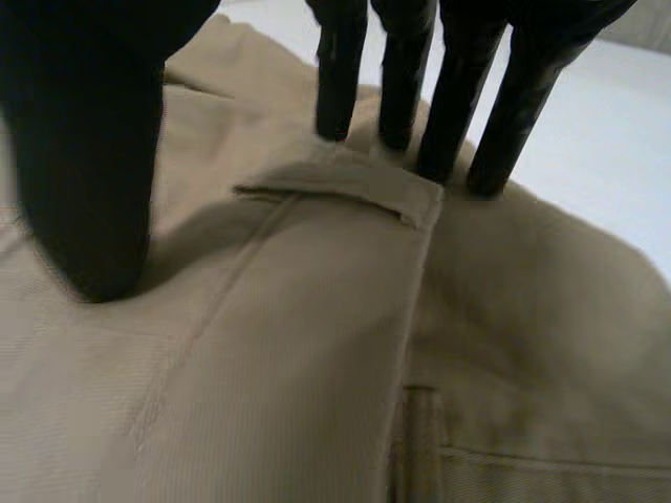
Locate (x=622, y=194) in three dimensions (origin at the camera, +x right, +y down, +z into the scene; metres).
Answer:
(0.233, -0.043, 0.328)

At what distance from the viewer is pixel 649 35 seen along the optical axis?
50.7cm

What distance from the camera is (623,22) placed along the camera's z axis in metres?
0.52

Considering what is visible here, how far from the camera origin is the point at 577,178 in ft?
1.12

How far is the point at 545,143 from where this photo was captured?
0.37m

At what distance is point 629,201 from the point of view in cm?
32.3

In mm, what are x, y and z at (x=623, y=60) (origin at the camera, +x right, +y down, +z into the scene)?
(337, -217, 473)

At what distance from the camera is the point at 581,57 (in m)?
0.48

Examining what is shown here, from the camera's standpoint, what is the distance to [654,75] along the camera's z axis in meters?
0.44

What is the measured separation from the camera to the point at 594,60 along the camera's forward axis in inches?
18.72

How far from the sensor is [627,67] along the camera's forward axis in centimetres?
46.0
